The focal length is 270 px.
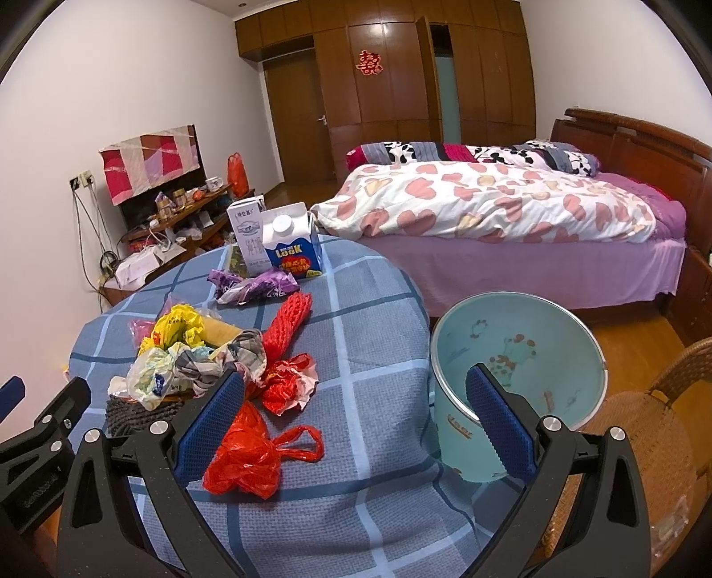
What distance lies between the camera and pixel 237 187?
6.421 ft

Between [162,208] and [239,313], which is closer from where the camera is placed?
[239,313]

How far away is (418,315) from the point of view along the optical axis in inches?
12.29

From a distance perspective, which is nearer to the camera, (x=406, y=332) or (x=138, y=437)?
(x=138, y=437)

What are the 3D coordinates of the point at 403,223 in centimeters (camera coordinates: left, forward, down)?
(-15.4, 80.1, -20.5)

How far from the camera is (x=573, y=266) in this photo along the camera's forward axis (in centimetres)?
77.0

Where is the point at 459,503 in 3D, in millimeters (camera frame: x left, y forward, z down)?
(-114, 212, 227)

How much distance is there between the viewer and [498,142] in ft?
9.087

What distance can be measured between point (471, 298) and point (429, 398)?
0.513ft

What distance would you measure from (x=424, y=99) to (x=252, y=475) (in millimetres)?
3515

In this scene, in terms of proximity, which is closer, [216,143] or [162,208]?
[162,208]

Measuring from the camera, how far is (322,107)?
3.184 meters

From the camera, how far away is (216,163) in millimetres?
2300

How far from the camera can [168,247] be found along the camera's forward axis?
4.043ft

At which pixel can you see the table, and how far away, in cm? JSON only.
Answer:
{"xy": [378, 356], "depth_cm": 26.8}

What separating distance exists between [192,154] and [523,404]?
235.4 centimetres

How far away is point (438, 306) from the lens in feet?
3.046

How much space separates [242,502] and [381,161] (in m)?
1.739
